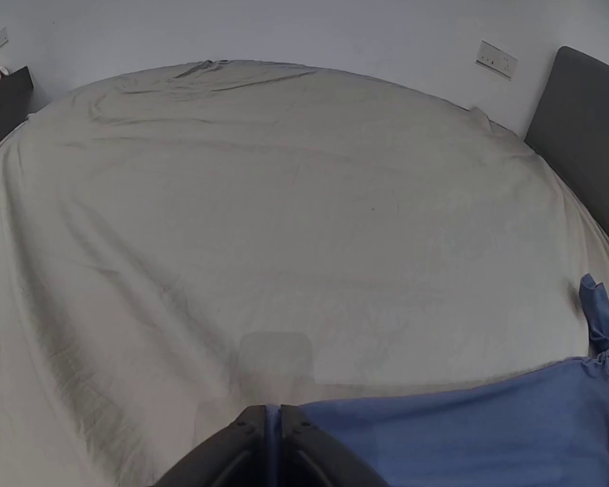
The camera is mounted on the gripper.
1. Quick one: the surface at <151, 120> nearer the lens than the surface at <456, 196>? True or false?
false
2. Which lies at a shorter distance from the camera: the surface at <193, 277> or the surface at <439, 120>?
the surface at <193, 277>
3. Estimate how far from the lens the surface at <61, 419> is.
0.109 m
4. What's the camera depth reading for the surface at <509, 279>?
0.270 m
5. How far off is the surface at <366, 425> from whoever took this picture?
0.145 m
